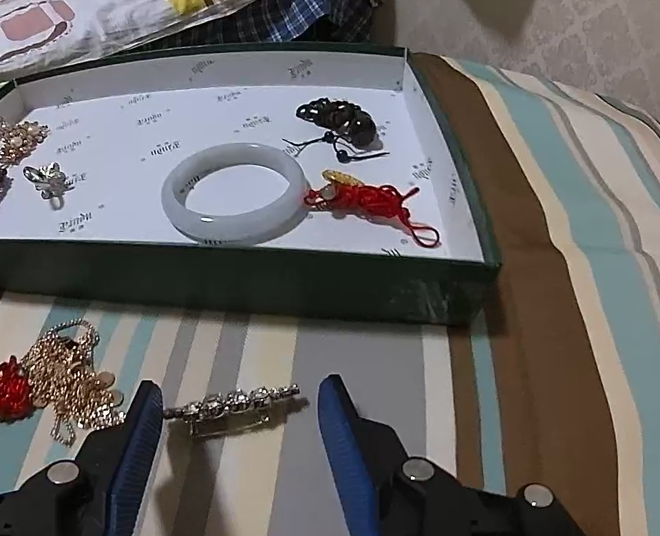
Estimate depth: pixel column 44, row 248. 12.8 cm.
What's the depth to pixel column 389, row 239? 18.7 cm.
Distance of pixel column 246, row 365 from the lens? 14.1 cm.
